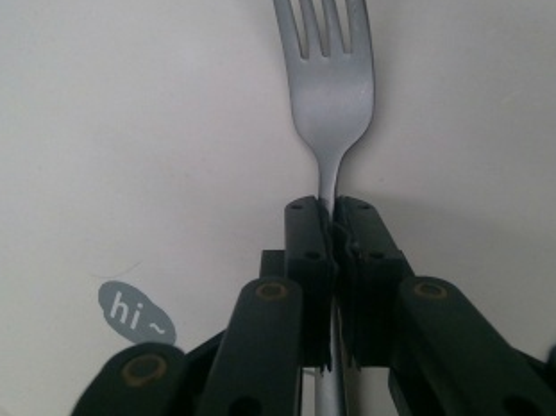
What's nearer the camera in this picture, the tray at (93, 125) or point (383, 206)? Point (383, 206).
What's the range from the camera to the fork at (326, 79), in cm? 8.9 cm.
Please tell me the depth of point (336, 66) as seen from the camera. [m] 0.089 m.
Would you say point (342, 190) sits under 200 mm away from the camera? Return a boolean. True
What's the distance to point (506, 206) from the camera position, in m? 0.101 m.
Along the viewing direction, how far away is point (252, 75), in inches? 4.6 in.
